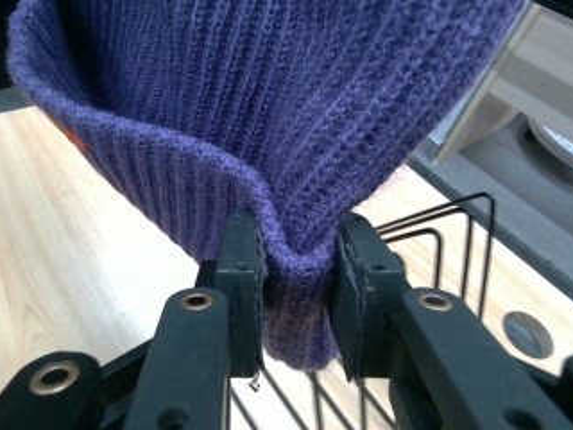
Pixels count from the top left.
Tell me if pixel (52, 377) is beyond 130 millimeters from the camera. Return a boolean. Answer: false
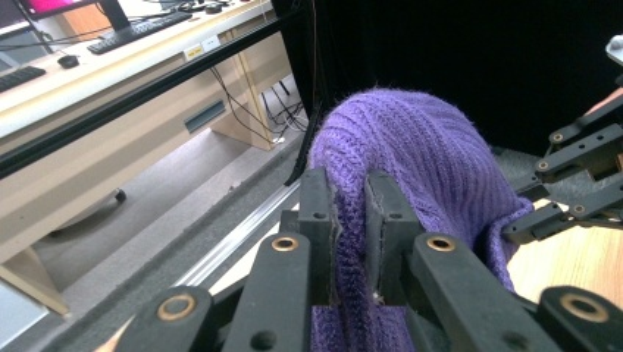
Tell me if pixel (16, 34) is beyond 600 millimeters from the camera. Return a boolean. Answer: true
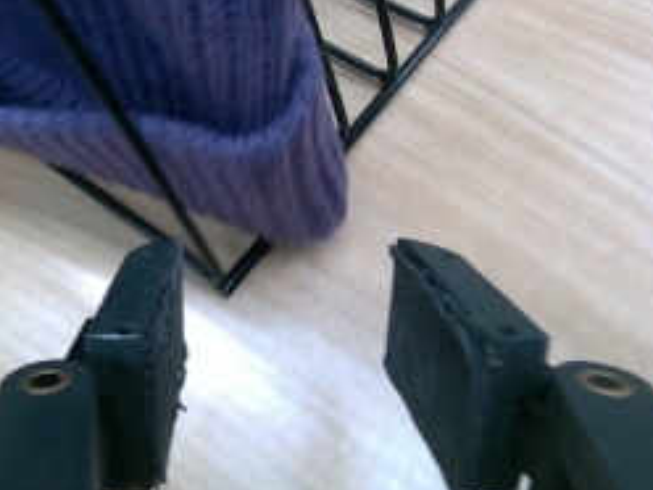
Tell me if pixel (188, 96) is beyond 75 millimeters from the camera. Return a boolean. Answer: true
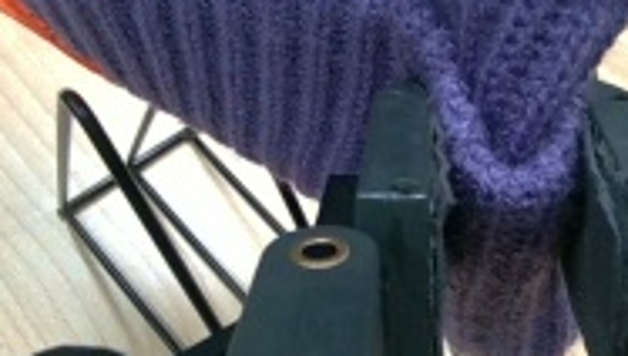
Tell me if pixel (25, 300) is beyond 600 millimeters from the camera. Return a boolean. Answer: false
